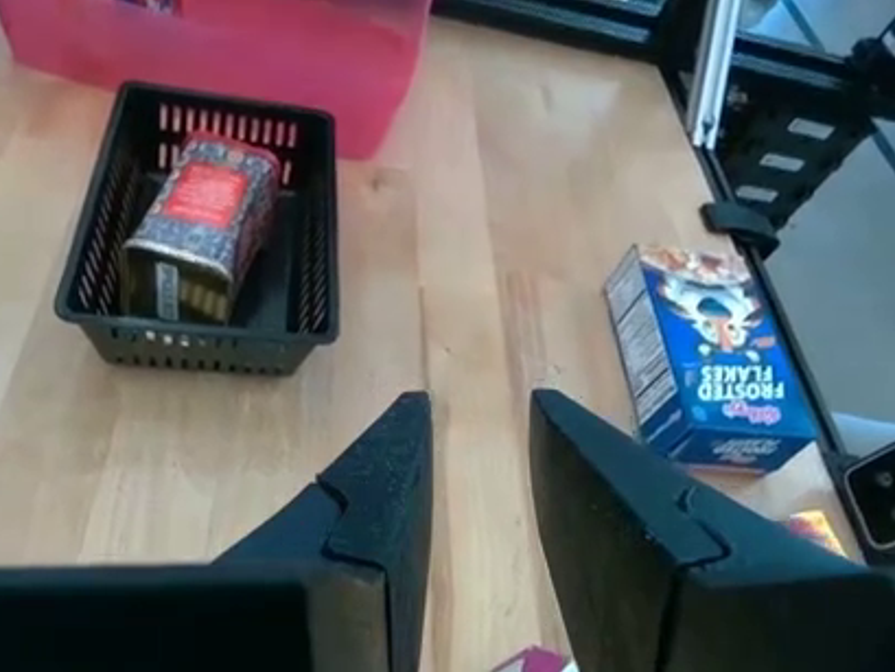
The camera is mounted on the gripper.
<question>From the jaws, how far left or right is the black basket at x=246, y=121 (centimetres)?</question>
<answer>9.8 left</answer>
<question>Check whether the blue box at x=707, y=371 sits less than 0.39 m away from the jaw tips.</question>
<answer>Yes</answer>
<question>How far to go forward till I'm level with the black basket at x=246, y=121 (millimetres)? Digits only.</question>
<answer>284</answer>
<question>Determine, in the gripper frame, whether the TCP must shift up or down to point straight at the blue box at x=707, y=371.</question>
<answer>down</answer>
